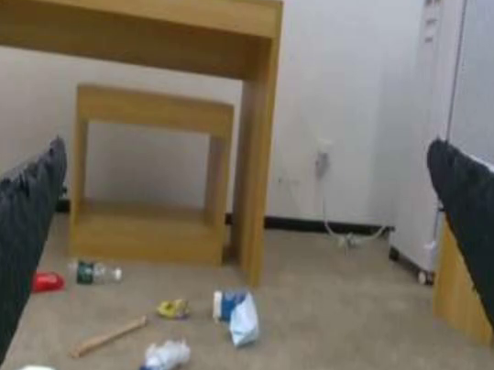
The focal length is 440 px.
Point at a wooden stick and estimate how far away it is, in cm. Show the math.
Location: (94, 342)
Edge pixels: (71, 354), (147, 318)
Apparent size = √((147 − 71)² + (354 − 318)²) = 84 px
Physical size ≈ 23.1 cm
Depth = focal length × physical size ÷ apparent size = 440 × 23.1 ÷ 84 = 121.0 cm
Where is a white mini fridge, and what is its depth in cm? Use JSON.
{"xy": [483, 94], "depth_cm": 174.6}
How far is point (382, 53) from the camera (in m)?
2.278
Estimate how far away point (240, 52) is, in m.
1.849
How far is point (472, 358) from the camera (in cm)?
133.6
